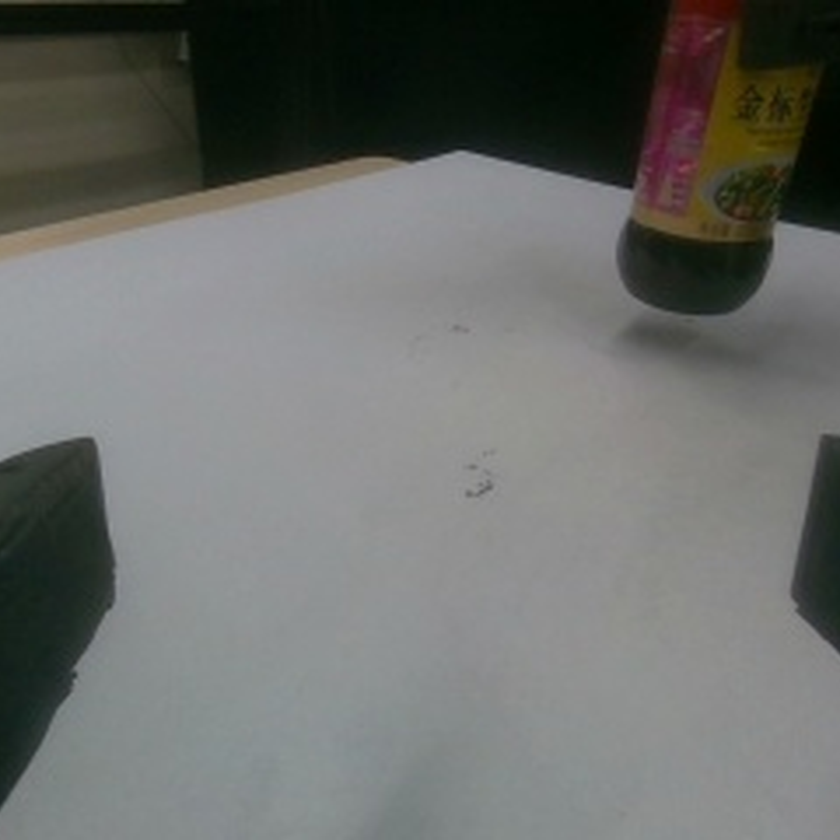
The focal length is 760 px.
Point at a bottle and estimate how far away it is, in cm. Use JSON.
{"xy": [729, 113], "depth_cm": 29.3}
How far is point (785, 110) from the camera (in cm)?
29.2
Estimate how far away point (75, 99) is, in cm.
156.1
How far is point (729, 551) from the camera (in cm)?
23.8
